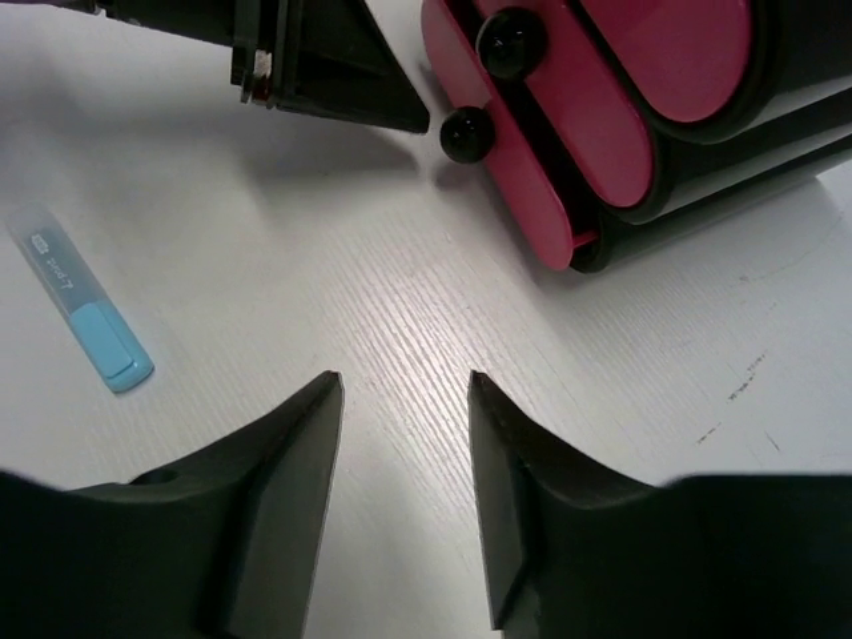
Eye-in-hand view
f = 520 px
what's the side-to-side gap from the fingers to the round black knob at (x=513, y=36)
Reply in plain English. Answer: 4.3 cm right to line up with the round black knob at (x=513, y=36).
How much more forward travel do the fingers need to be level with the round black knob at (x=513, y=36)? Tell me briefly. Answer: 15.7 cm ahead.
